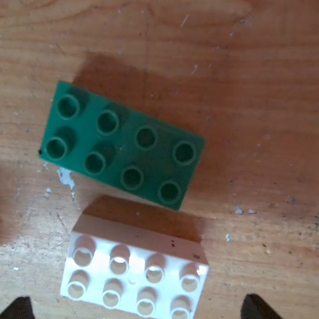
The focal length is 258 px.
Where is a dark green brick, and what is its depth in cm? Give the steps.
Pixel: (122, 146)
Opposite edges: (48, 118), (192, 176)
Span in the image = sqrt((192 - 48)^2 + (176 - 118)^2) = 155 px
Physical span ≈ 6.4 cm
Depth = focal length * physical span / span in the image = 258 * 6.4 / 155 = 10.7 cm
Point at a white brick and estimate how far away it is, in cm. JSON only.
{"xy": [137, 277], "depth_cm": 11.9}
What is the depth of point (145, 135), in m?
0.105
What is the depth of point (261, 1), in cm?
11.3
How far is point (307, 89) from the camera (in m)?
0.119
